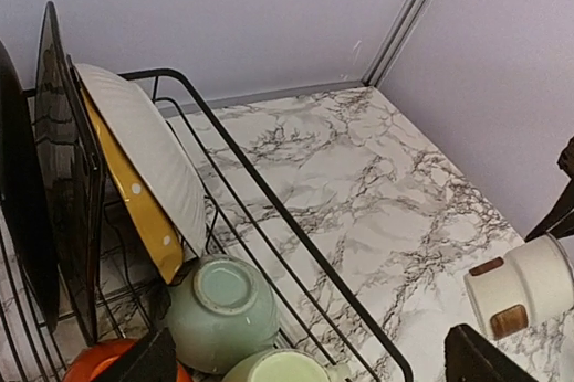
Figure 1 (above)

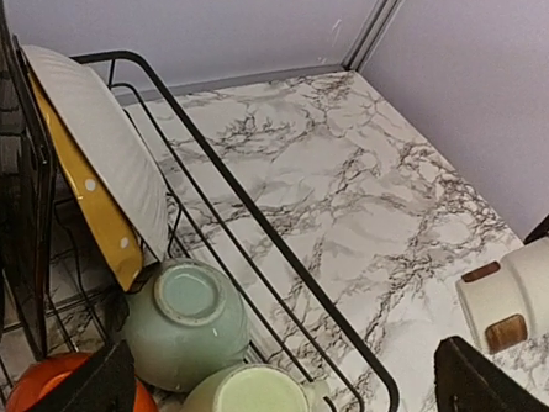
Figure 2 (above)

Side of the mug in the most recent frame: right.
